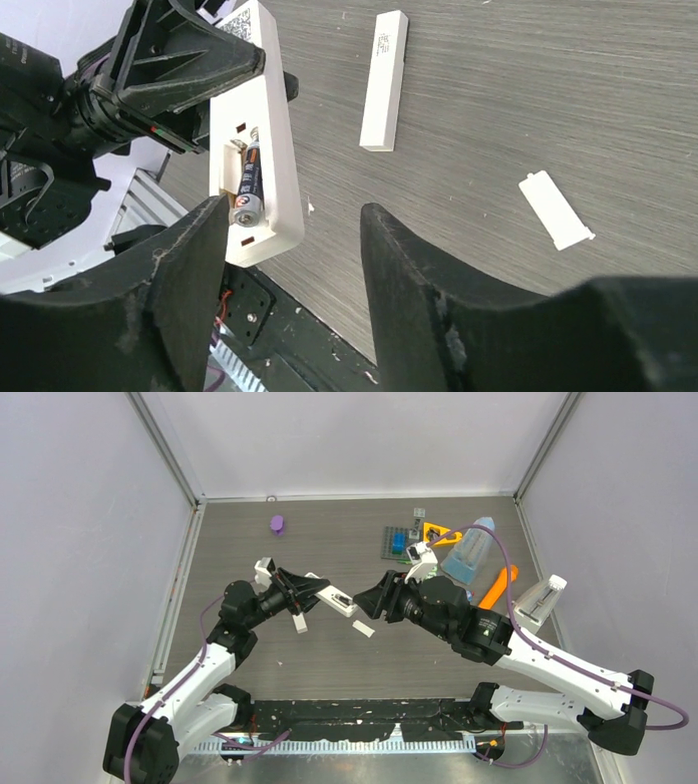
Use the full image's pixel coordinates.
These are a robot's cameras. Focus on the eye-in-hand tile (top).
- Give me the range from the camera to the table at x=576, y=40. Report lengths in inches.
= 14.4
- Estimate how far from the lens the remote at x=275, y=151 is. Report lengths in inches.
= 7.1
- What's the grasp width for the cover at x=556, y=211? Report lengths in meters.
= 0.024
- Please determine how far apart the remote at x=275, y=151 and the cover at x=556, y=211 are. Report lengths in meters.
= 0.272
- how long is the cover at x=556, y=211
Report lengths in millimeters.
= 62
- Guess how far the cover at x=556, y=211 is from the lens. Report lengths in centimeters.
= 34.4
